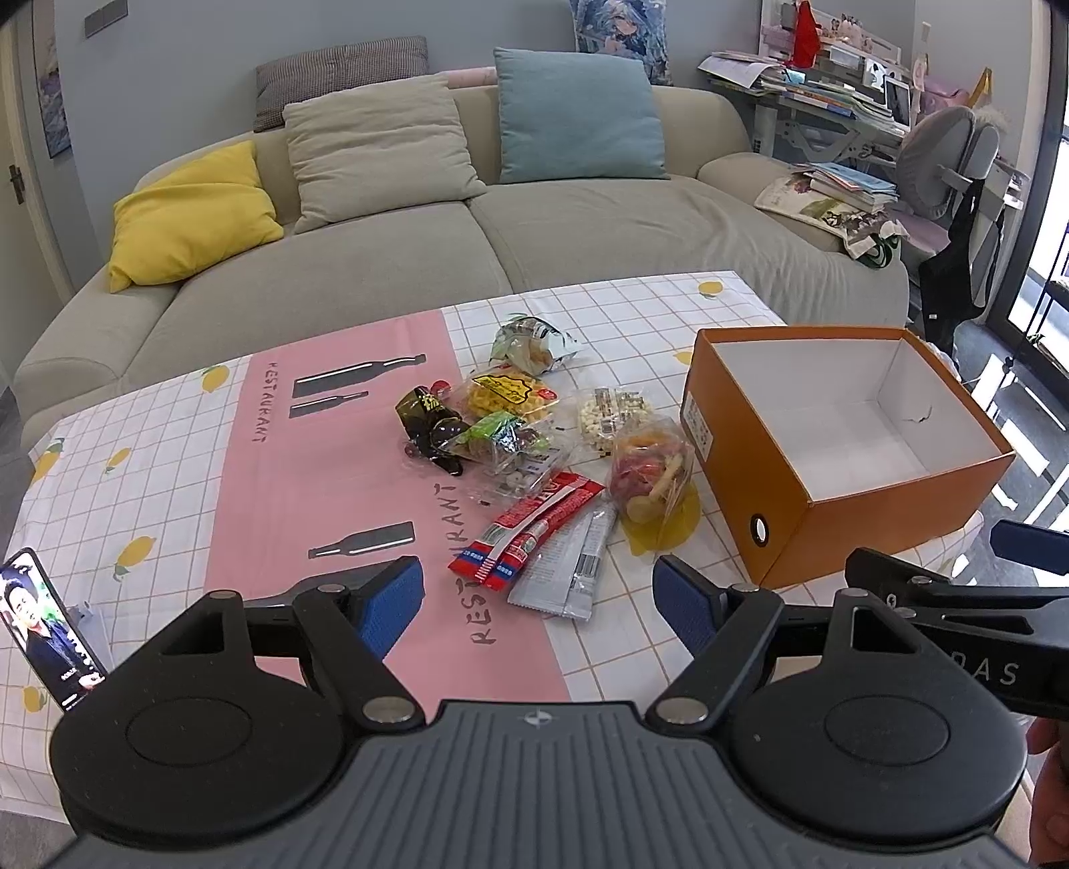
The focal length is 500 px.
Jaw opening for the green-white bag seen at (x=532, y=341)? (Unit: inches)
3.3 inches.

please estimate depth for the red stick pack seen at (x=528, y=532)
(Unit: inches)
15.5 inches.

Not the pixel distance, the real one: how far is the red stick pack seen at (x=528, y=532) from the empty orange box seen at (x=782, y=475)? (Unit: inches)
7.9 inches.

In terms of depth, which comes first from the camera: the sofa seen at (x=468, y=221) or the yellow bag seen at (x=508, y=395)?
The yellow bag.

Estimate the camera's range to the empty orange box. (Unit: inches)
12.8 inches.

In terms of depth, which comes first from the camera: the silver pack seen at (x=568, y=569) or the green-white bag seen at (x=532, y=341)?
The silver pack.

